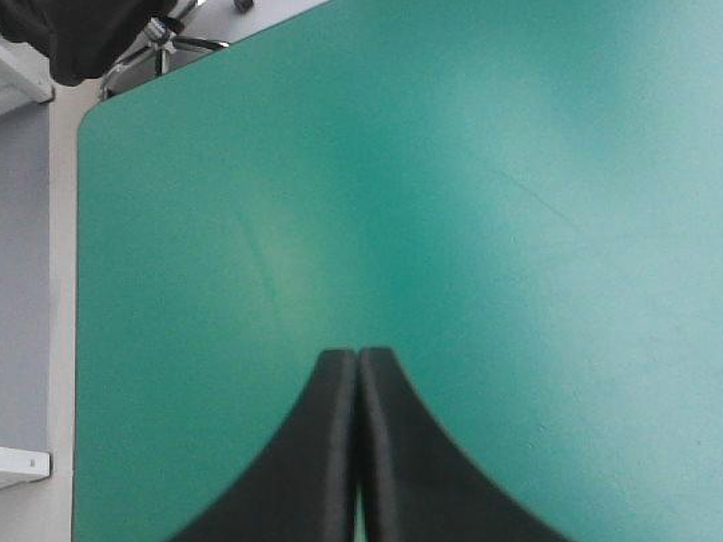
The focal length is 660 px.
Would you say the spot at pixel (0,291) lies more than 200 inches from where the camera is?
no
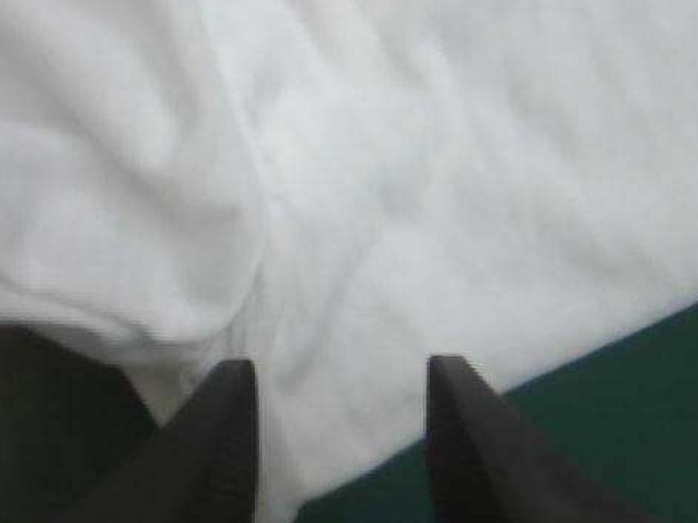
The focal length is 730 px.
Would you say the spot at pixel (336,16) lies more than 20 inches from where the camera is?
no
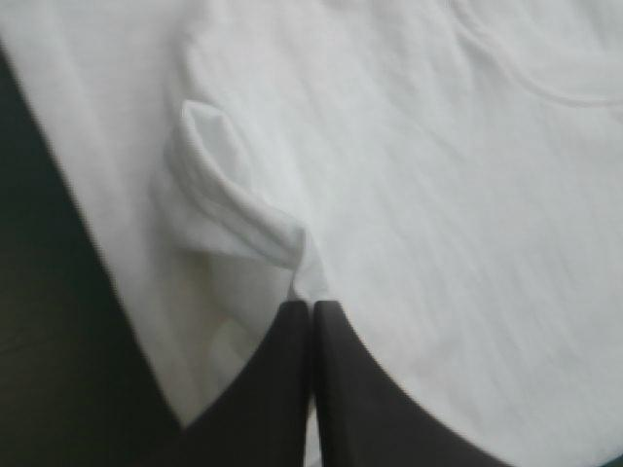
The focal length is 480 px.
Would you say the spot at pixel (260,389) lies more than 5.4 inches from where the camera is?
no
